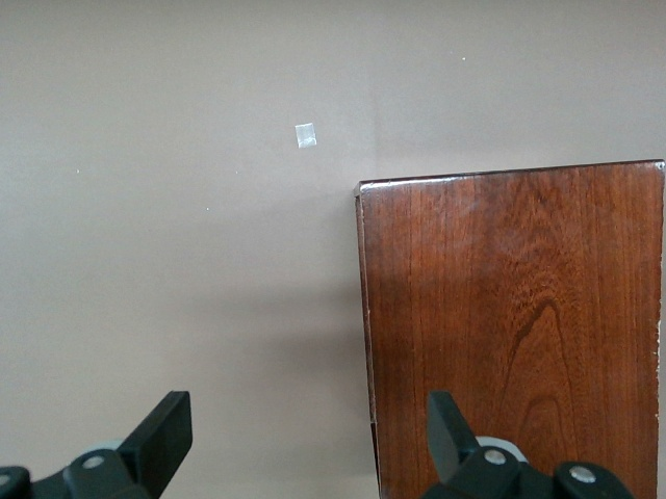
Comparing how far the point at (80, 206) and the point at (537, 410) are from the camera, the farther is the point at (80, 206).
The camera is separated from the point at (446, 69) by 20.5 inches.
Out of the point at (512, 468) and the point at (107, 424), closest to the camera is the point at (512, 468).
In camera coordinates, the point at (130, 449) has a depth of 4.5 inches.
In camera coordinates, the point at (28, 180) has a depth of 21.2 inches.
